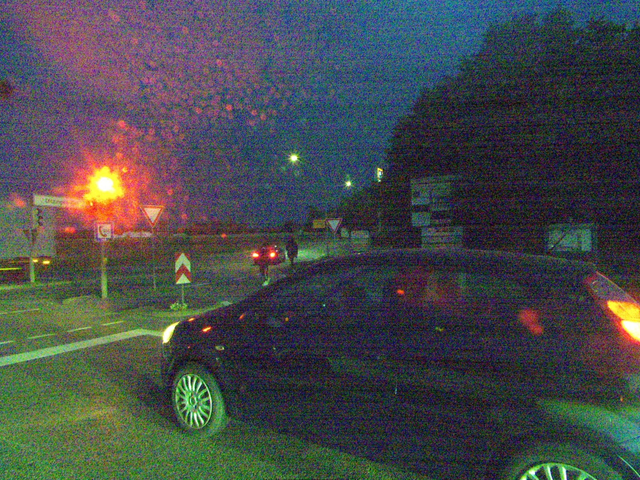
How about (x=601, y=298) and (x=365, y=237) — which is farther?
(x=365, y=237)

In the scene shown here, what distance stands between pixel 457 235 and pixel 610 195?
7968mm

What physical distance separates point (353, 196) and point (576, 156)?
3669cm

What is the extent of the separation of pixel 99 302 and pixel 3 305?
95.6 inches

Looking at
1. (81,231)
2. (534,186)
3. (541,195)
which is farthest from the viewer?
(541,195)

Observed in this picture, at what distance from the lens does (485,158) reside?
2195 centimetres

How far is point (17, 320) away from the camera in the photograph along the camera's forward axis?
8.24m

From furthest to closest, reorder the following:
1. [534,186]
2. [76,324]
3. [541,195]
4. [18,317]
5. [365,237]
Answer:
1. [365,237]
2. [541,195]
3. [534,186]
4. [18,317]
5. [76,324]

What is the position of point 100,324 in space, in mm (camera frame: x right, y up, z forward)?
(-4494, -1652, 7805)

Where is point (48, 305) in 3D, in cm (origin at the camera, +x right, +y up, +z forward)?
(-757, -175, 1058)

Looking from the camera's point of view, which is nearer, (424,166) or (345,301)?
(345,301)

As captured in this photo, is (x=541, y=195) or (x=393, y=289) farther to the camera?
(x=541, y=195)

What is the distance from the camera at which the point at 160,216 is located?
1356cm

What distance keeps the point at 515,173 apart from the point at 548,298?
19069mm

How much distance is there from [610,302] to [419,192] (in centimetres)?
2444

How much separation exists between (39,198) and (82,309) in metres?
9.88

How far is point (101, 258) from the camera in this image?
33.1m

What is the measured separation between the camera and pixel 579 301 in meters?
2.00

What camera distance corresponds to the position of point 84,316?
8.80 metres

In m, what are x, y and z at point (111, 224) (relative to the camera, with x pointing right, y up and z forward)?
(-6.42, 0.47, 11.82)

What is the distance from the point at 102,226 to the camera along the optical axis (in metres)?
11.6

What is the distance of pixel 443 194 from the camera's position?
25100mm

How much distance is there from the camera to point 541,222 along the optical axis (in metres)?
21.5
